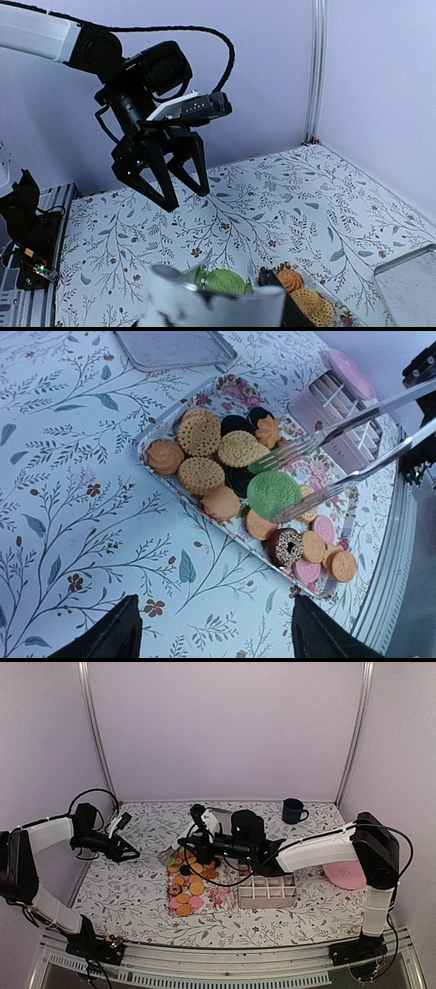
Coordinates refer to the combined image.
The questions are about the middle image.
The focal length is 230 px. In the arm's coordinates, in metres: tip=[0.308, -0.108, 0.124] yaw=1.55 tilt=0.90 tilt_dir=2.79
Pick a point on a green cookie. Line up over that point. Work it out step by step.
Green cookie: pixel (274, 494)
Where the gripper would land: (167, 593)
Gap right in the image ≈ 0.060 m
Gap up in the image ≈ 0.075 m
Image right, in the arm's axes = (cos(yaw), sin(yaw)) = (cos(1.55), sin(1.55)) = (0.021, 1.000)
Image up, in the arm's axes = (-sin(yaw), cos(yaw)) = (-1.000, 0.021)
Move = gap right * image right + gap up * image up = 0.060 * (0.021, 1.000) + 0.075 * (-1.000, 0.021) = (-0.074, 0.062) m
Goal = tip + move = (0.308, -0.108) + (-0.074, 0.062) = (0.234, -0.046) m
Distance to move = sqrt((-0.074)^2 + 0.062^2) = 0.097 m
Lined up already (within 0.02 m)? 0.097 >= 0.02, so no
